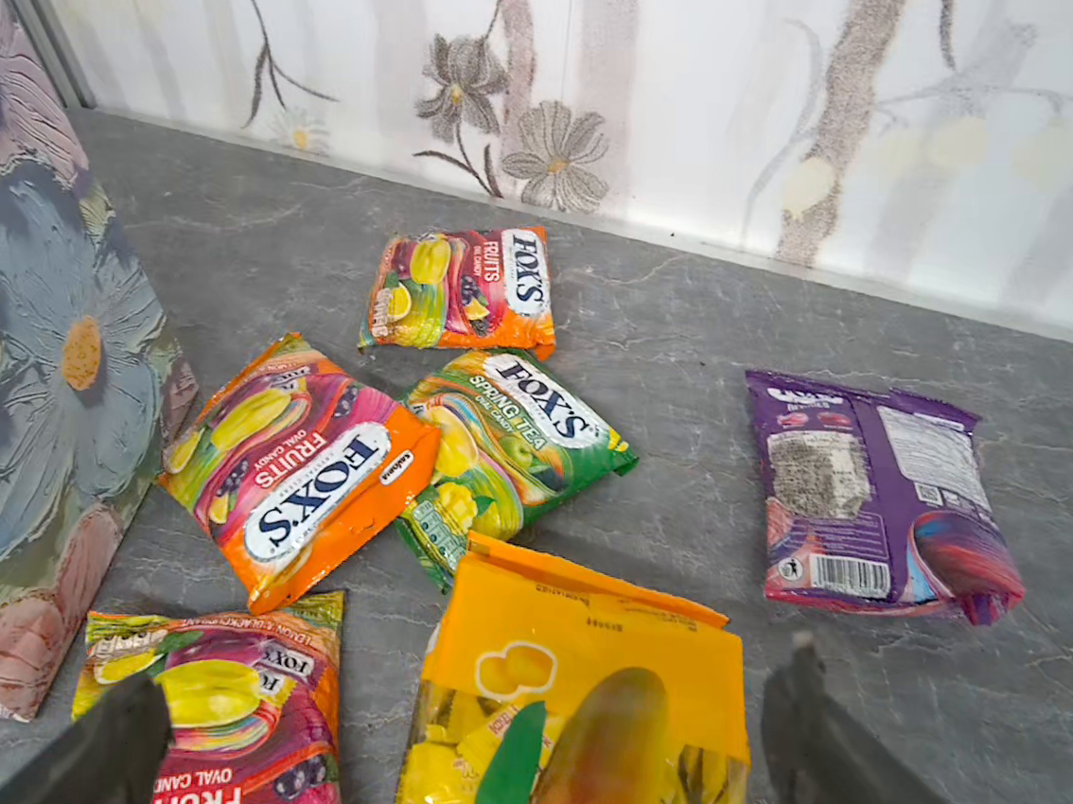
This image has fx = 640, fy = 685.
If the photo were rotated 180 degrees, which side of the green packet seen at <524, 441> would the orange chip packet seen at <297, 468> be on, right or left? Right
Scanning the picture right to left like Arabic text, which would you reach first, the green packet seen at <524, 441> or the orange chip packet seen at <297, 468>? The green packet
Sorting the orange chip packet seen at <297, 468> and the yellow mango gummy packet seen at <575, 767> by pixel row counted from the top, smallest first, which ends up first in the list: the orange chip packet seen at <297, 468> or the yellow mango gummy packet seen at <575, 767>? The orange chip packet
